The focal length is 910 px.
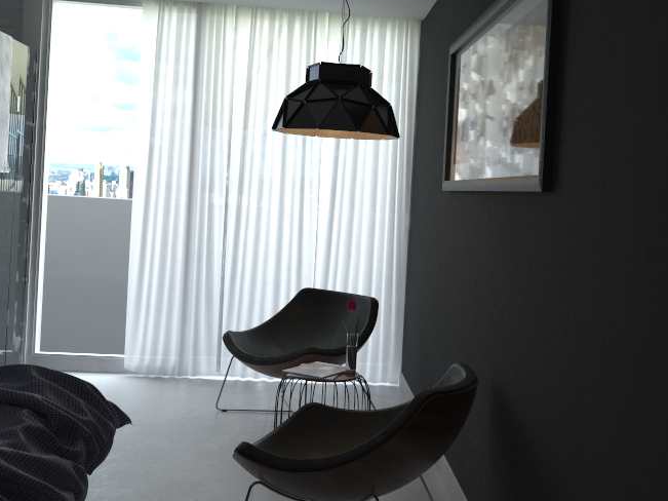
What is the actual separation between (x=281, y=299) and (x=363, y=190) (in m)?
0.92

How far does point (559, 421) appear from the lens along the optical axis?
94.6 inches

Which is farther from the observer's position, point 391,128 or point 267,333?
point 267,333

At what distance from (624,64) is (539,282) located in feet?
2.78

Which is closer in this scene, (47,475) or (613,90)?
(613,90)

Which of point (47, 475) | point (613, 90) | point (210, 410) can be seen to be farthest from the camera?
point (210, 410)

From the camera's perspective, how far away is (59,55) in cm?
614

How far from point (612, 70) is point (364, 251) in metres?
4.14

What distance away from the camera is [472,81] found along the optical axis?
394cm

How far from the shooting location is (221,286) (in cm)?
614

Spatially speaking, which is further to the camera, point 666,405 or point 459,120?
point 459,120

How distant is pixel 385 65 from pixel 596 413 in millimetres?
4338

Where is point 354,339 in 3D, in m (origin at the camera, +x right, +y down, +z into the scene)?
(0.10, 0.42, 4.28)

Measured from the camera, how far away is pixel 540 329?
264 centimetres

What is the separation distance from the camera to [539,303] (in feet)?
8.75

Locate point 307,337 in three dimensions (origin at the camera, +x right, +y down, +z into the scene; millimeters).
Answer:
(-159, 525, 5555)

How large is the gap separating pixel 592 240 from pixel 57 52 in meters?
4.83

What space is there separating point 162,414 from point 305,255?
1523 mm

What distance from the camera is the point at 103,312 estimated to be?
626 centimetres

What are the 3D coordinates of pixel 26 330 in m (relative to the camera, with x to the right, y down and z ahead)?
(-2.02, 0.52, 6.17)

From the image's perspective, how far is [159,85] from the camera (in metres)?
6.05

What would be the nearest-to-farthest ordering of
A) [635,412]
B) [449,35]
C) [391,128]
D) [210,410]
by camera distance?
[635,412] → [391,128] → [449,35] → [210,410]

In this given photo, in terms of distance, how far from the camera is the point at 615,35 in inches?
82.2
